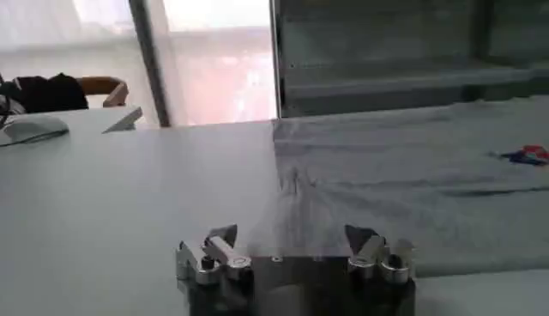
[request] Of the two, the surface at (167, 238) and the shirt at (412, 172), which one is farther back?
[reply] The farther one is the shirt at (412, 172).
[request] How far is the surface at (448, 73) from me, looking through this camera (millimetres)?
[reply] Maybe 1073 millimetres.
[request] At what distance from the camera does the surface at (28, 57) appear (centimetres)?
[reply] Roughly 157.7 centimetres from the viewpoint.
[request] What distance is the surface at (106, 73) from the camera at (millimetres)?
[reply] Approximately 1615 millimetres.
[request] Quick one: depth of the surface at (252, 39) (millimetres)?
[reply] The surface at (252, 39) sits about 1510 millimetres away.
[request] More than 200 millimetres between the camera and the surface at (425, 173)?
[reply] Yes
